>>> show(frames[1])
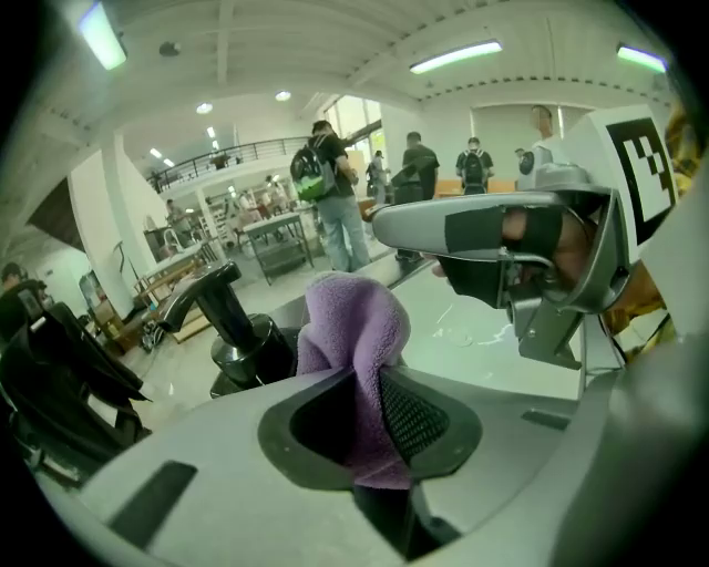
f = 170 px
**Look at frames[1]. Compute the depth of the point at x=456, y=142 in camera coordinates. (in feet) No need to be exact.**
9 ft.

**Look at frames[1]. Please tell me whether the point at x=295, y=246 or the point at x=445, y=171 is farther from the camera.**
The point at x=445, y=171.

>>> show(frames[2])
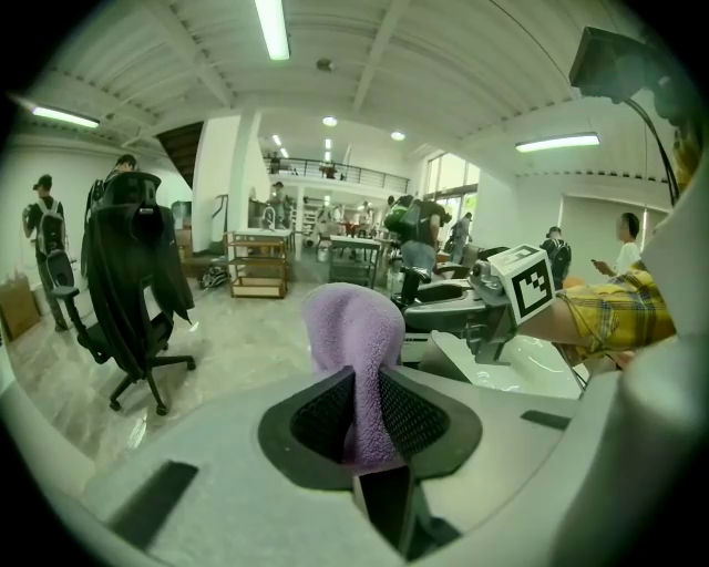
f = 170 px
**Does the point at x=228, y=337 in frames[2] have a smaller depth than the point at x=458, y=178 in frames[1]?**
Yes.

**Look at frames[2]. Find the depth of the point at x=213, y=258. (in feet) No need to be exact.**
7 ft.

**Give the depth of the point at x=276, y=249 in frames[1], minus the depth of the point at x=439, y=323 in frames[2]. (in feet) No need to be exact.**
7 ft.

